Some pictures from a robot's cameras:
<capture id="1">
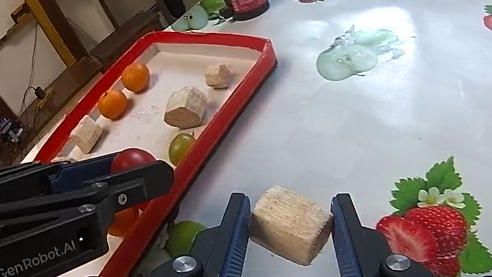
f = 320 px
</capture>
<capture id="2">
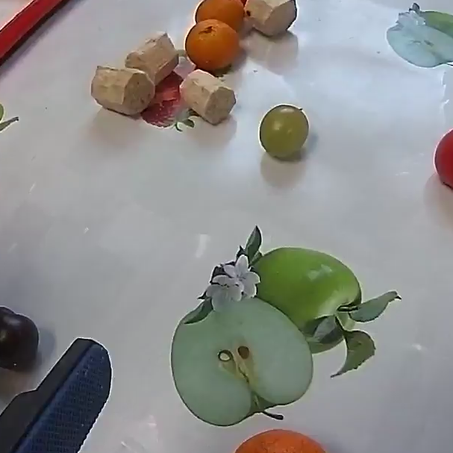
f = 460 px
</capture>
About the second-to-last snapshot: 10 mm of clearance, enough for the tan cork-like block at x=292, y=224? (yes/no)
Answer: no
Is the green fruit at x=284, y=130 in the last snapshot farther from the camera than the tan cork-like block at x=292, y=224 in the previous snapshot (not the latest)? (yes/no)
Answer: yes
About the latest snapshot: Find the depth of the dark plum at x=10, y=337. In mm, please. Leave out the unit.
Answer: 163
